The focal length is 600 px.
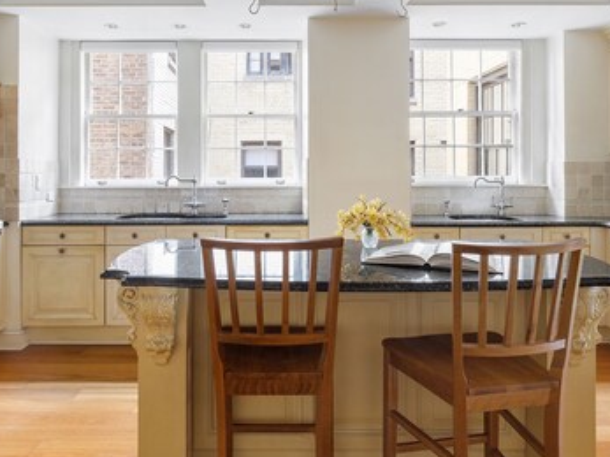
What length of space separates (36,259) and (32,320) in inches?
17.4

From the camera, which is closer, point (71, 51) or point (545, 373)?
point (545, 373)

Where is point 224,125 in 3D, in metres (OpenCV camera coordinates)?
(-0.71, -0.90, 5.12)

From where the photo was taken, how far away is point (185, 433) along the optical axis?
7.29 feet

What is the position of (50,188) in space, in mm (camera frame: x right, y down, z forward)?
(-2090, -323, 4727)

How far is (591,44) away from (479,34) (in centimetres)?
87

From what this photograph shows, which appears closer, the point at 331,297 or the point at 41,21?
the point at 331,297

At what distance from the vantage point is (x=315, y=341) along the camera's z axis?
1.88 m

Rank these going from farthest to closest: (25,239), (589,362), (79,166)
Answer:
(79,166), (25,239), (589,362)

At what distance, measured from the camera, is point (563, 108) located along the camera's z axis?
4.93 meters

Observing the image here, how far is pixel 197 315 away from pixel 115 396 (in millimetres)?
1374

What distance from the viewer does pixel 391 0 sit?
3780 millimetres

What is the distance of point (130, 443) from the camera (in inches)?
111

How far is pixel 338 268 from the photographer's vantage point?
72.9 inches

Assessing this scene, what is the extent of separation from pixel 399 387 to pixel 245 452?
65 centimetres

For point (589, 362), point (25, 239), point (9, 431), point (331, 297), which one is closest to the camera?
point (331, 297)

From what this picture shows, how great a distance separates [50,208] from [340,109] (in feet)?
8.11

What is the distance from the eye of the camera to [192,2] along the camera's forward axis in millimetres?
3899

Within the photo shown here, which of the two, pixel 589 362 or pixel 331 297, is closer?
pixel 331 297

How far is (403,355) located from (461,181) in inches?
137

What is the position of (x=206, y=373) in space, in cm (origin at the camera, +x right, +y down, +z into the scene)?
(-39, 56, 235)

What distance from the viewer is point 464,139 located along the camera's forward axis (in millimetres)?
5348

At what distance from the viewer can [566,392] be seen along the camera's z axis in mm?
2287
